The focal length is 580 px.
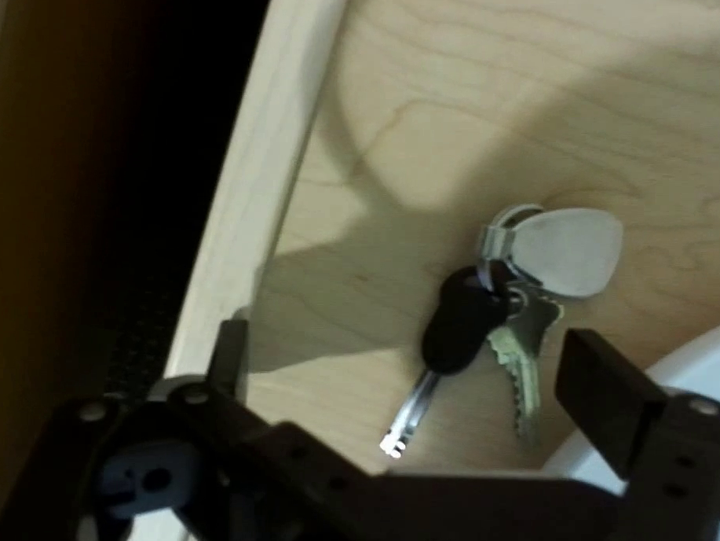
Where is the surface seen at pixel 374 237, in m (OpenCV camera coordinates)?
(0.004, -0.009, 0.163)

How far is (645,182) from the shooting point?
175mm

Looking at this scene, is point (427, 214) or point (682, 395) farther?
point (427, 214)

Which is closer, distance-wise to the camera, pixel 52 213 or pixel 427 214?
pixel 427 214

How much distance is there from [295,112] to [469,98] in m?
0.048

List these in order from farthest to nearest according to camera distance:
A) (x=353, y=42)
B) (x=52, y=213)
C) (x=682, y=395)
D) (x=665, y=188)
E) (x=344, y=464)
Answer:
(x=52, y=213), (x=665, y=188), (x=353, y=42), (x=682, y=395), (x=344, y=464)

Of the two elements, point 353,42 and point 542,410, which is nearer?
point 353,42

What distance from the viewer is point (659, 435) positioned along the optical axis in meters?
0.104

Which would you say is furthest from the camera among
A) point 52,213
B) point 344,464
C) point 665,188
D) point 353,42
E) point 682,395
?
point 52,213

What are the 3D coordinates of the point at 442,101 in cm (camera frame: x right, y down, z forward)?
(2.2, -4.6, 16.0)

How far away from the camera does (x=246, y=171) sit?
0.490ft

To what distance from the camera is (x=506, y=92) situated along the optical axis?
0.163 meters

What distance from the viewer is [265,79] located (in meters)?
0.146

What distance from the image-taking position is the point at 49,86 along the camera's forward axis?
224 millimetres

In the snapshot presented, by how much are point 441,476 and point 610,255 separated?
99mm

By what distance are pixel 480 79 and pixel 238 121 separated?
6.7cm

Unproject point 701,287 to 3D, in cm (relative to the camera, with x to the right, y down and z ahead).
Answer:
(10.3, 0.5, 18.5)

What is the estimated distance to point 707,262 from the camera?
0.602 feet

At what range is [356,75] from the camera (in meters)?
0.154

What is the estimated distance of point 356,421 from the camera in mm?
173

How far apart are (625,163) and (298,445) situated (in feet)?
0.432

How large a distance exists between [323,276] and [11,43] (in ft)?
0.433

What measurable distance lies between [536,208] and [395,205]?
4.0cm
